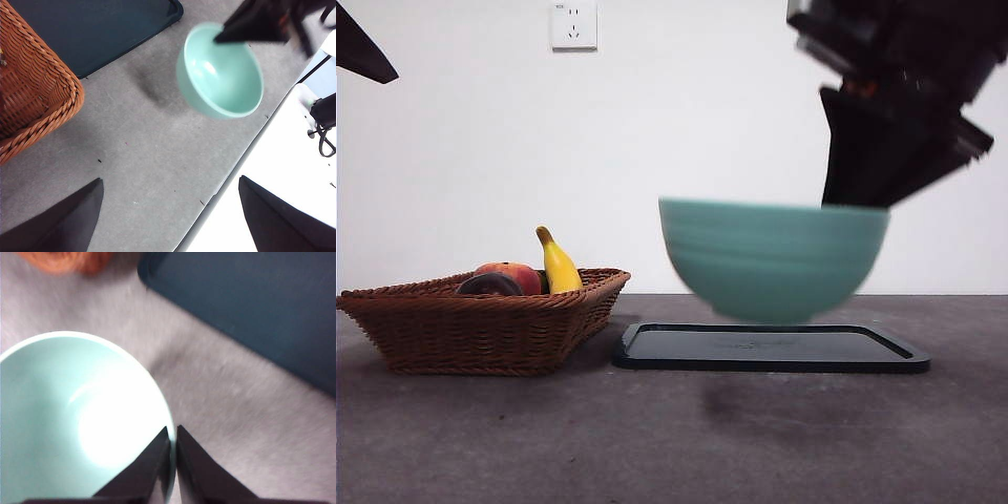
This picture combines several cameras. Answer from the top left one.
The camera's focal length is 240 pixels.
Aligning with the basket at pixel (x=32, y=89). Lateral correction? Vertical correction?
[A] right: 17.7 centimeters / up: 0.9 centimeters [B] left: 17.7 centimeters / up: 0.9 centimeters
B
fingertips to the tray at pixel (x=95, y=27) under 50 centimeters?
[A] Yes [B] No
A
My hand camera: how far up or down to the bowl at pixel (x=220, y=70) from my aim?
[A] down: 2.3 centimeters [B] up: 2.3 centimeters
B
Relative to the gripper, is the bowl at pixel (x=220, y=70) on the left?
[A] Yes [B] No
B
